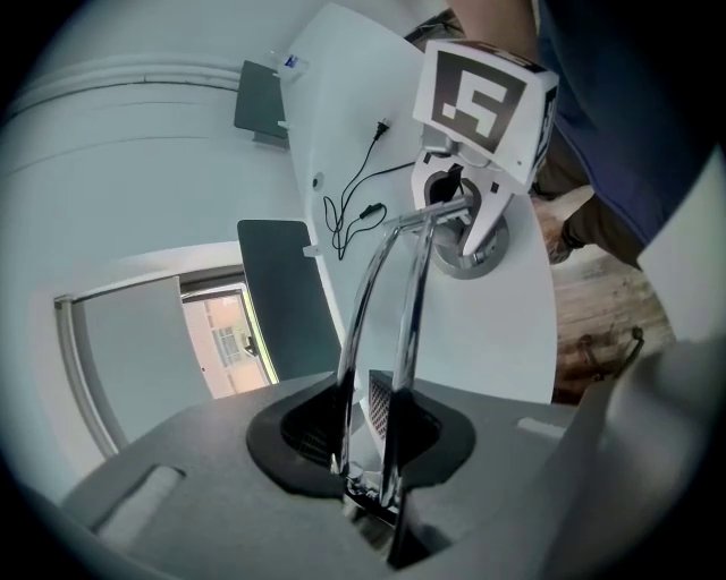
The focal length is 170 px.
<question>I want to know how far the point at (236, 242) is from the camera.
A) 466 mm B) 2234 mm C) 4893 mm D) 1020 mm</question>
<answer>A</answer>
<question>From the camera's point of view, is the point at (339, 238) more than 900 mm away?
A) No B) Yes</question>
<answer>A</answer>
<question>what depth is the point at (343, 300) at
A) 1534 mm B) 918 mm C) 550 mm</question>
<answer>C</answer>
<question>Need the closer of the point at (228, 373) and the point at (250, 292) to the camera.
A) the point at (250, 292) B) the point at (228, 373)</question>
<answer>A</answer>
